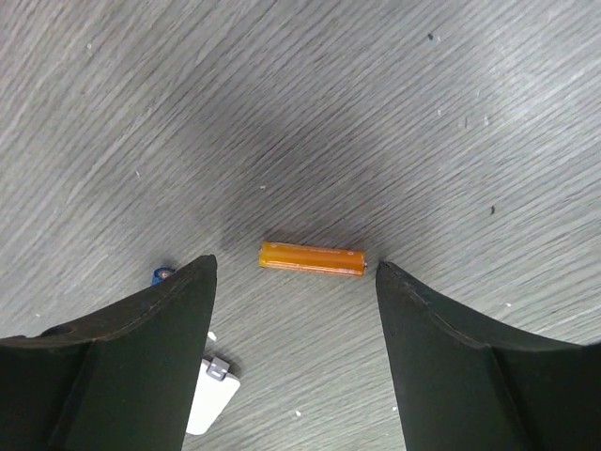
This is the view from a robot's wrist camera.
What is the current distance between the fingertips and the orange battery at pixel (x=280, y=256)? 0.9 cm
